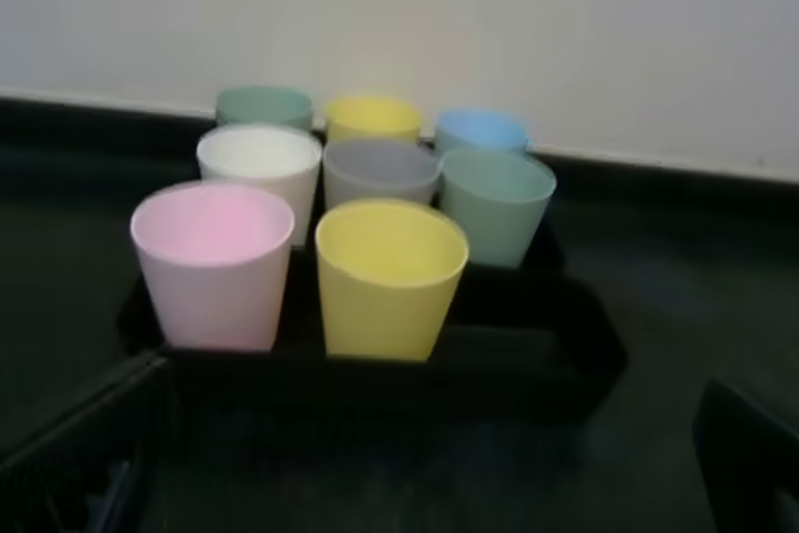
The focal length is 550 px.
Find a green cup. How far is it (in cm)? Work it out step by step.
Position in the image: (494, 221)
Opposite edges: (441, 200), (542, 214)
Span in the image = √((542 - 441)² + (214 - 200)²) = 102 px
True span ≈ 6.6 cm
Depth = focal length × true span / span in the image = 550 × 6.6 / 102 = 35.6 cm
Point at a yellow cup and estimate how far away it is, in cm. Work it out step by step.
Position in the image: (392, 245)
Opposite edges: (382, 358), (395, 200)
Span in the image = √((395 - 382)² + (358 - 200)²) = 159 px
True span ≈ 8.4 cm
Depth = focal length × true span / span in the image = 550 × 8.4 / 159 = 29.1 cm
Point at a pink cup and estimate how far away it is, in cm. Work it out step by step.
Position in the image: (211, 228)
Opposite edges: (208, 348), (214, 182)
Span in the image = √((214 - 208)² + (348 - 182)²) = 166 px
True span ≈ 8.7 cm
Depth = focal length × true span / span in the image = 550 × 8.7 / 166 = 28.8 cm
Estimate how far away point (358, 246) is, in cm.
29.9
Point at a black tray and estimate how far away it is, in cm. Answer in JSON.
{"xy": [525, 372], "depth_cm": 27.9}
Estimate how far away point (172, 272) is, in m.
0.242
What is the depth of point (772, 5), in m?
0.510
